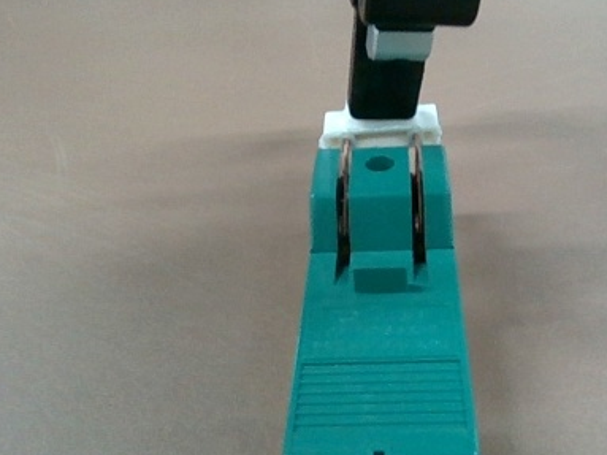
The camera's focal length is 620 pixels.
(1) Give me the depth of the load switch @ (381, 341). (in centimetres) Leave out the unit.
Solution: 15.2
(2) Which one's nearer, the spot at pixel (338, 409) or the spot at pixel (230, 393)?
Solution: spot at pixel (338, 409)
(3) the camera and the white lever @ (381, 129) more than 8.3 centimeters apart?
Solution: yes
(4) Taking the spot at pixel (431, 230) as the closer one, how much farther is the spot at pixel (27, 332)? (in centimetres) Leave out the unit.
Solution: 4.1
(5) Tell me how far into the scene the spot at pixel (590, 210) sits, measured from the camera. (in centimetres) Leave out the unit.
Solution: 23.1
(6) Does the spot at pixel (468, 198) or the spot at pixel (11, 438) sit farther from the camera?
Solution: spot at pixel (468, 198)
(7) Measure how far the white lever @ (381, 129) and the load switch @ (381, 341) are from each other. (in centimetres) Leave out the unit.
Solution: 8.2
